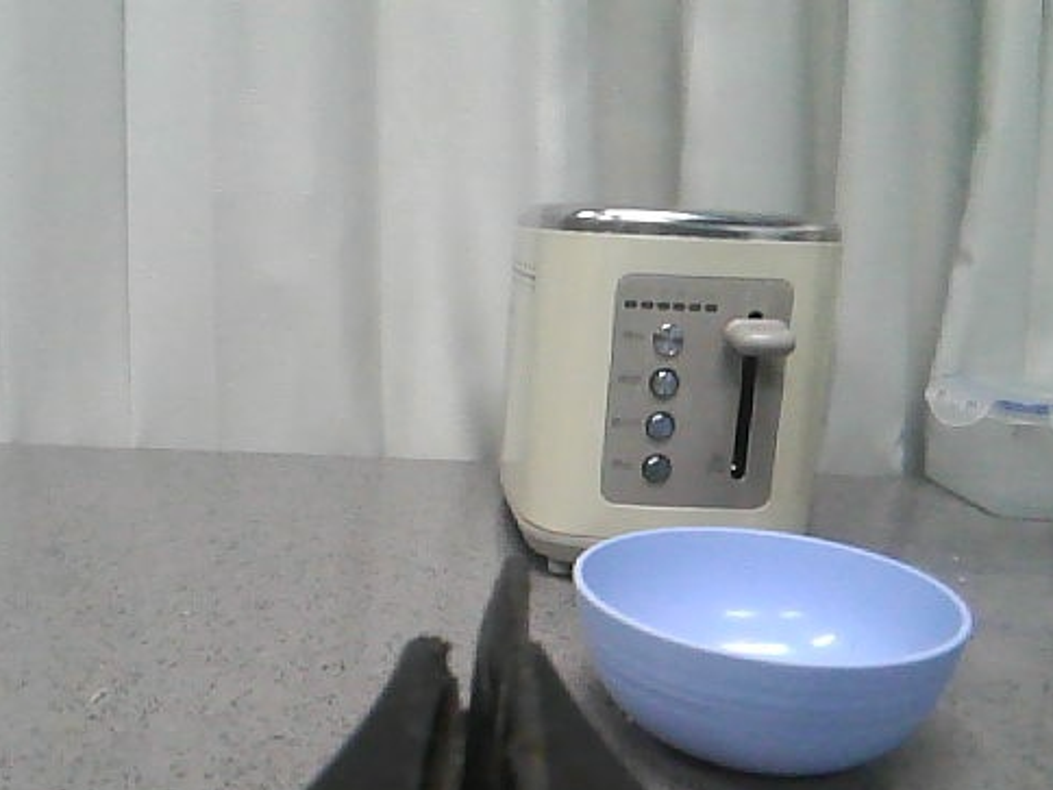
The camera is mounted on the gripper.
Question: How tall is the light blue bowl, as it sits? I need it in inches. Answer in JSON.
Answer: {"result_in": 2.2}

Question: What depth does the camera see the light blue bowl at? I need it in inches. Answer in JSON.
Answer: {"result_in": 16.7}

